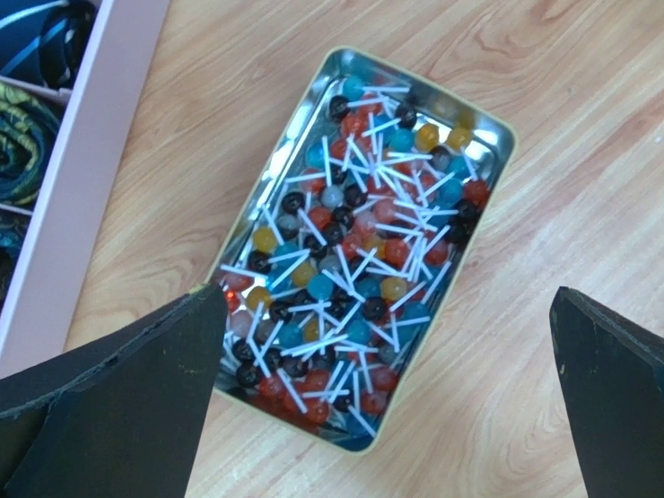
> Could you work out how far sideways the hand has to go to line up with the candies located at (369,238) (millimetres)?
13 mm to the left
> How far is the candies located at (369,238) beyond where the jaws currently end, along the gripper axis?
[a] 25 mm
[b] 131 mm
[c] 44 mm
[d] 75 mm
b
